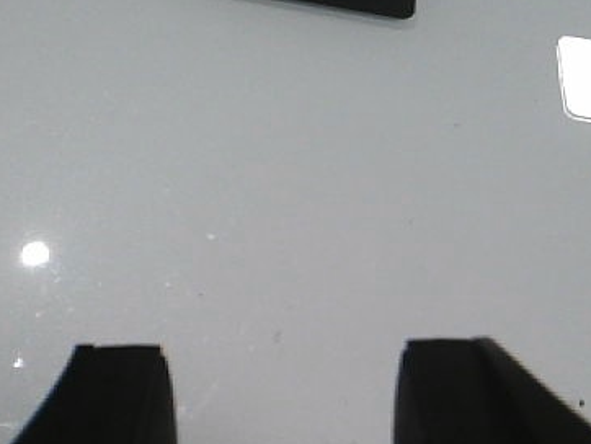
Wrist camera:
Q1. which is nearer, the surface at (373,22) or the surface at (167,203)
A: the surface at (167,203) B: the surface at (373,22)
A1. A

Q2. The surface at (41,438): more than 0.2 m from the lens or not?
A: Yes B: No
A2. B

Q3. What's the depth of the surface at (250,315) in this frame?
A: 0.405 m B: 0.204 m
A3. A

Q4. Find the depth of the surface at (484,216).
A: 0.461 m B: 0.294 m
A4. A

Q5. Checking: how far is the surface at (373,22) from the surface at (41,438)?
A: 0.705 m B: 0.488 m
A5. B

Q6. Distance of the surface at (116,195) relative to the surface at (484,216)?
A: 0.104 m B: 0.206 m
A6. B

